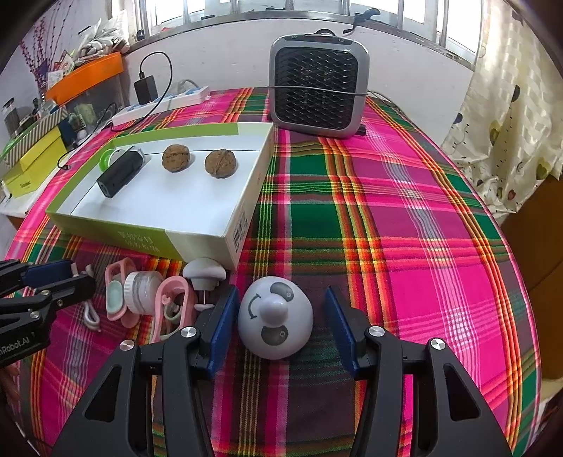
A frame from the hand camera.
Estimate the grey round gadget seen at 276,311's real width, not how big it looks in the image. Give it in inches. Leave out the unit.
1.5
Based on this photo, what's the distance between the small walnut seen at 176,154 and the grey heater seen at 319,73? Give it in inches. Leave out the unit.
6.9
